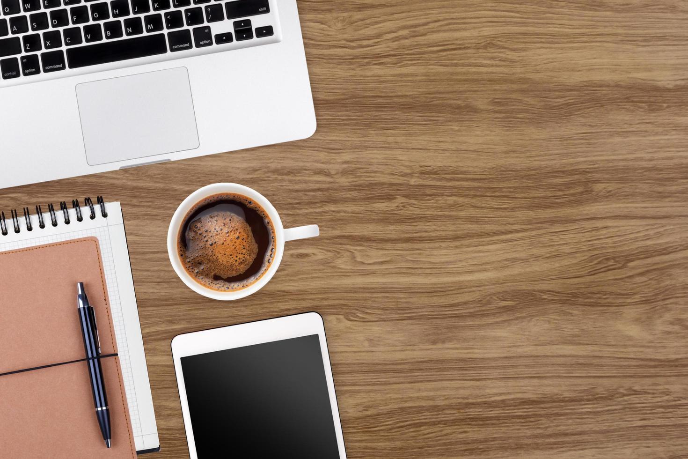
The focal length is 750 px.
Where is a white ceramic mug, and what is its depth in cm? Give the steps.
Location: (276, 223)
Opposite edges: (167, 242), (318, 233)
Size in the image = √((318 - 167)² + (242 - 233)²) = 151 px
Actual size ≈ 13.0 cm
Distance = focal length × actual size / size in the image = 750 × 13.0 / 151 = 64.6 cm
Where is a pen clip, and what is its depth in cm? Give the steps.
Location: (96, 330)
Opposite edges: (92, 307), (99, 354)
Size in the image = √((99 - 92)² + (354 - 307)²) = 48 px
Actual size ≈ 4.3 cm
Distance = focal length × actual size / size in the image = 750 × 4.3 / 48 = 67.2 cm
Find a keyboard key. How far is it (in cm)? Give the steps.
Location: (116, 51)
Opposite edges: (67, 59), (164, 42)
Size in the image = √((164 - 67)² + (59 - 42)²) = 98 px
Actual size ≈ 8.9 cm
Distance = focal length × actual size / size in the image = 750 × 8.9 / 98 = 68.1 cm
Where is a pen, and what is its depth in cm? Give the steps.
Location: (94, 362)
Opposite edges: (80, 282), (108, 447)
Size in the image = √((108 - 80)² + (447 - 282)²) = 167 px
Actual size ≈ 14.8 cm
Distance = focal length × actual size / size in the image = 750 × 14.8 / 167 = 66.5 cm
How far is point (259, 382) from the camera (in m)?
0.670
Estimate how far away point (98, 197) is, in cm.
68.1
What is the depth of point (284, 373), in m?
0.671
